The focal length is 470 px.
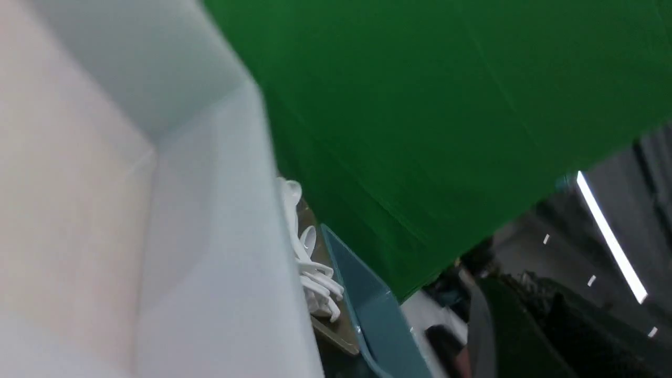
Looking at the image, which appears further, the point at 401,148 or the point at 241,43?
the point at 401,148

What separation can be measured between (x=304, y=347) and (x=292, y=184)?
38.7 centimetres

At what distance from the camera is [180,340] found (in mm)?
360

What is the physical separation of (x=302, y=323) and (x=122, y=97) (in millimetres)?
407

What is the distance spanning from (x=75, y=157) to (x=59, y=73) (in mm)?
115

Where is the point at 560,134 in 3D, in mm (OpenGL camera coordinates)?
(310, 84, -662)

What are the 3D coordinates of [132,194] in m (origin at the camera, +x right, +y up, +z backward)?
(-0.220, 0.000, -0.509)

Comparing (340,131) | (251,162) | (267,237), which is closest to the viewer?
(267,237)

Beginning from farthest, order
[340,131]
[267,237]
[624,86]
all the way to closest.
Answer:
[340,131], [624,86], [267,237]

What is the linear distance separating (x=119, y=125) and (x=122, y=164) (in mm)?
69

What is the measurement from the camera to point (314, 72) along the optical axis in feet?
2.160

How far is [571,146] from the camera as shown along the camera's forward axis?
2.188 ft

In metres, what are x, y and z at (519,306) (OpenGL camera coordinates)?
(0.038, -0.023, -0.100)

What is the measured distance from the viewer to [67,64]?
533mm

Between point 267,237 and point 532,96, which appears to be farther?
point 532,96

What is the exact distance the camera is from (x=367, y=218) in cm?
81.2

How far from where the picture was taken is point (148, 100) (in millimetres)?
588

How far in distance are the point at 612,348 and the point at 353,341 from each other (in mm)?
497

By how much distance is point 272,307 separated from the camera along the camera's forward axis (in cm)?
33.1

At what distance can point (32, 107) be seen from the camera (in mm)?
441

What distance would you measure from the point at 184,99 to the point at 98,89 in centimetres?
9.6

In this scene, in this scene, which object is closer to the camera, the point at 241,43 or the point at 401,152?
the point at 241,43

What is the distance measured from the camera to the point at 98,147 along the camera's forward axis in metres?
0.502
